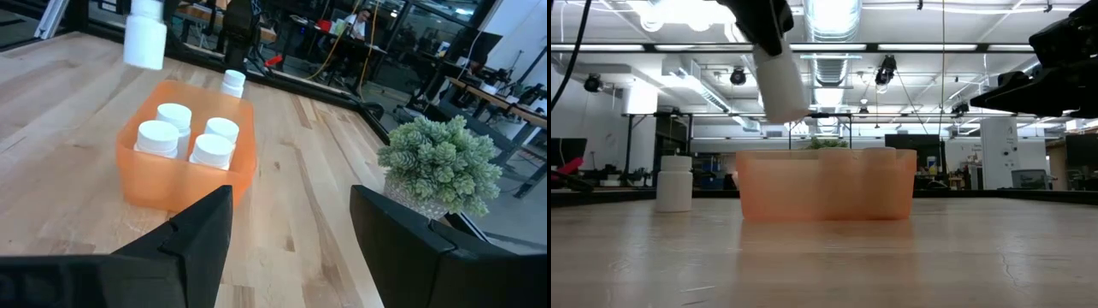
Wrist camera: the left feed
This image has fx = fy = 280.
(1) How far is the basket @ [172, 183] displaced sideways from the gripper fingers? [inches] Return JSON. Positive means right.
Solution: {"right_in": -4.0}
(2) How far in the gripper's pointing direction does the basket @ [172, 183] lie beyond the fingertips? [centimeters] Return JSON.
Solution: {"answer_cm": 13.1}
